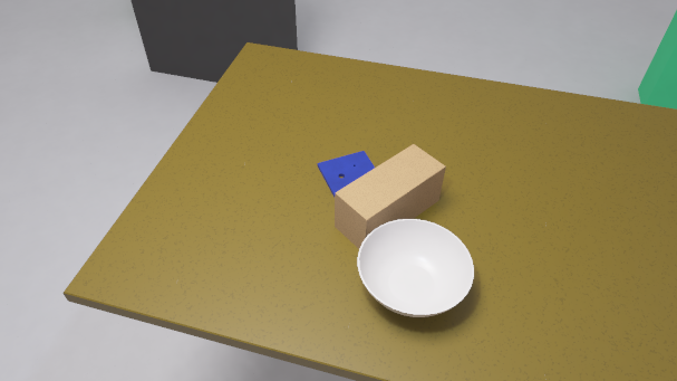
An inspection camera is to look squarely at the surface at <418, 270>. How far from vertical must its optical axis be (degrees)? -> 2°.
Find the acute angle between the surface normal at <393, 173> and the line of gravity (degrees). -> 0°.
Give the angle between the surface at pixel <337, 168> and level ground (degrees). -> 1°.
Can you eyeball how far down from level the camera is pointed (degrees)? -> 47°.
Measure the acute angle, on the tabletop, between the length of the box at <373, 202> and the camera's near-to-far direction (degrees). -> 49°.
